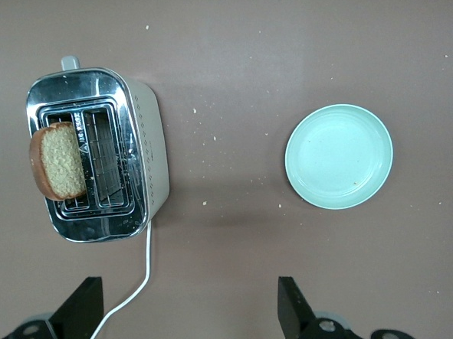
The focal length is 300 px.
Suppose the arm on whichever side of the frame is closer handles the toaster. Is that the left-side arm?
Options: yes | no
yes
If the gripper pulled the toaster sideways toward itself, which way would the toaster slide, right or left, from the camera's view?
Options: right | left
right
